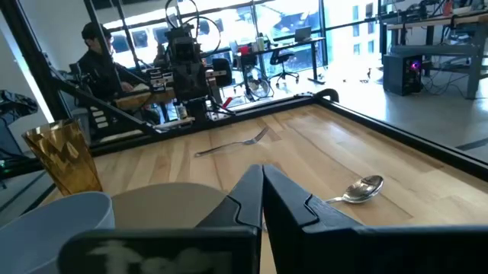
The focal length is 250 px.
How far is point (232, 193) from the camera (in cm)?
7.7
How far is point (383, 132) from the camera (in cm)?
51.5
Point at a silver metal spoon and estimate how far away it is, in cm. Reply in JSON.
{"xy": [364, 189], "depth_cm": 33.8}
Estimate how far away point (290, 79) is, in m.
4.744
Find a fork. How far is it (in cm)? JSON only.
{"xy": [249, 141], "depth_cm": 61.0}
